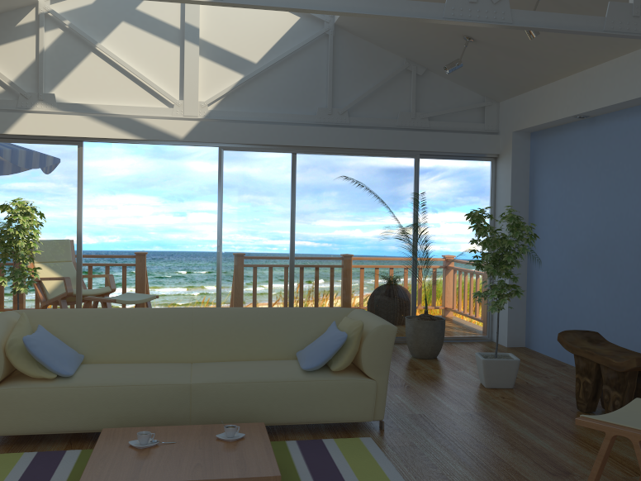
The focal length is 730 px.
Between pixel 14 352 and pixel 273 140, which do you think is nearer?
pixel 14 352

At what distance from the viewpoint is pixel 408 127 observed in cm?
755

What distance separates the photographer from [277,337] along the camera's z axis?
4.91 metres

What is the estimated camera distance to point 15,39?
274 inches

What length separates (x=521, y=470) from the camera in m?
3.73

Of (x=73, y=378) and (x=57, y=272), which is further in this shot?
(x=57, y=272)

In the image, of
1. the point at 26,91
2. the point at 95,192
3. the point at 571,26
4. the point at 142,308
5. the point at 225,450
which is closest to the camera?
the point at 225,450

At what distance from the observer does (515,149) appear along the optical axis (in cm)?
738

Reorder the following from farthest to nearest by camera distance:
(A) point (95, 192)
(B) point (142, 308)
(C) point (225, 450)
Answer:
(A) point (95, 192)
(B) point (142, 308)
(C) point (225, 450)

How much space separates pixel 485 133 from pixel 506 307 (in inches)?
73.0

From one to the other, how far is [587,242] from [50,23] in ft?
17.5

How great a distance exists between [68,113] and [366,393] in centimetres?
435

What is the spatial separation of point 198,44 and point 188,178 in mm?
6716

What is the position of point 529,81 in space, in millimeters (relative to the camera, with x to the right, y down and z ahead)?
(1949, -1480, 6733)

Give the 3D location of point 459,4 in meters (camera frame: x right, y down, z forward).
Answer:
(0.67, -1.14, 3.50)

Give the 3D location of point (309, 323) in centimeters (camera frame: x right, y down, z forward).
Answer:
(-7, 56, 499)

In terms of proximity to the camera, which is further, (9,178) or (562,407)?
(9,178)

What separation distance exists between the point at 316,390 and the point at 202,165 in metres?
9.97

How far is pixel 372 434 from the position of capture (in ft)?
14.3

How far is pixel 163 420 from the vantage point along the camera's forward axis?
4.15 metres

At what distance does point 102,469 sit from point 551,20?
2.94 meters

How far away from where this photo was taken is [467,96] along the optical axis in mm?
7697

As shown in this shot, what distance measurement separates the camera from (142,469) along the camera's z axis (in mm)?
3096
